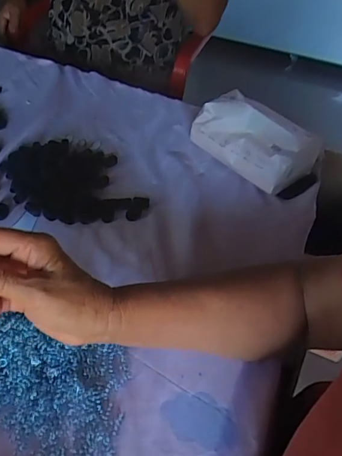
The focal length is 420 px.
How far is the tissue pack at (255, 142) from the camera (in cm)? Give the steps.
Opposite edges: (200, 109), (309, 172)
True span ≈ 18.4 cm
Span in the image = √((309 − 200)² + (172 − 109)²) = 126 px
Distance from the camera = focal length × true span ÷ span in the image = 420 × 18.4 ÷ 126 = 61.3 cm
